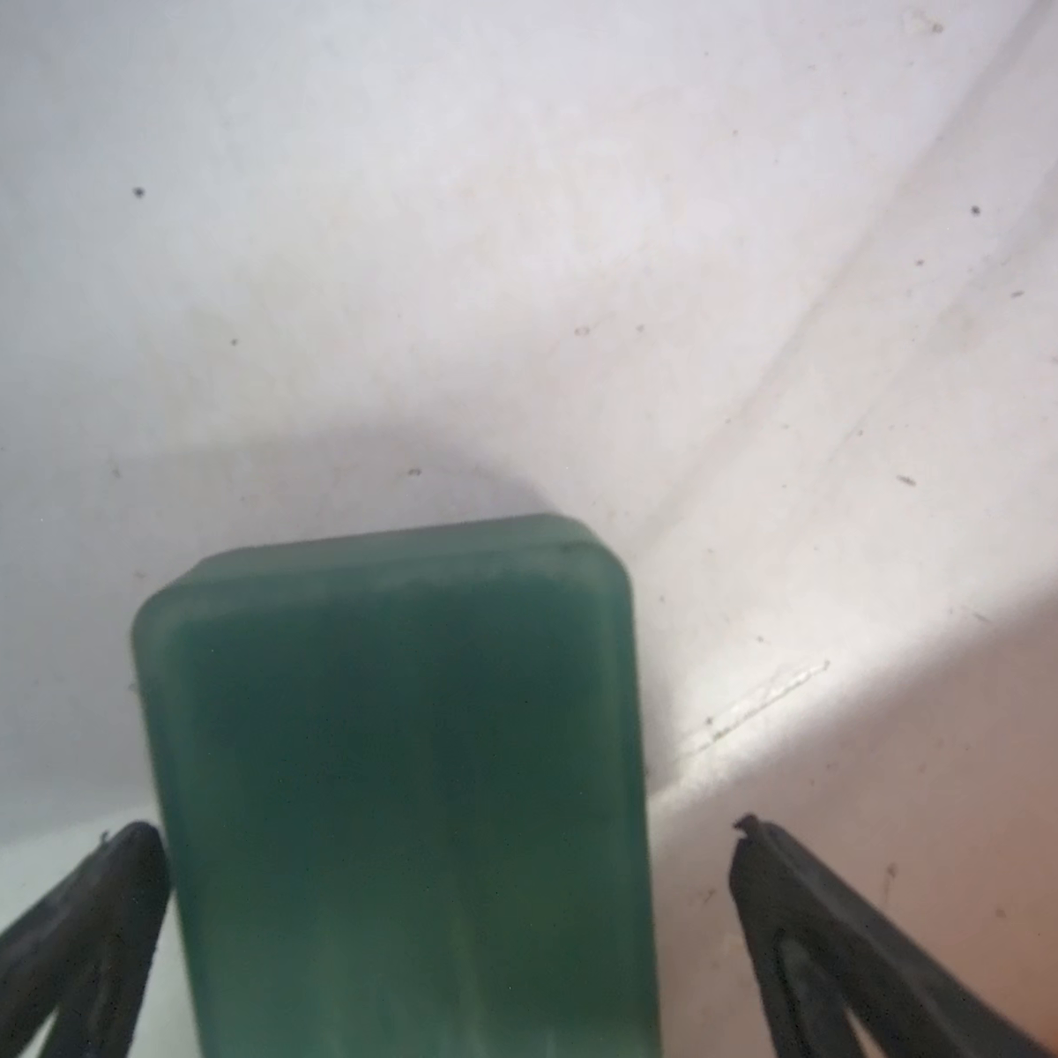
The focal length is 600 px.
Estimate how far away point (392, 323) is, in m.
0.098
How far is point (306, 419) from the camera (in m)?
0.100
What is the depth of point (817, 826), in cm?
11.1
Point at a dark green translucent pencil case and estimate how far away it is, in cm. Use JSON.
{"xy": [399, 733], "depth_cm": 8.1}
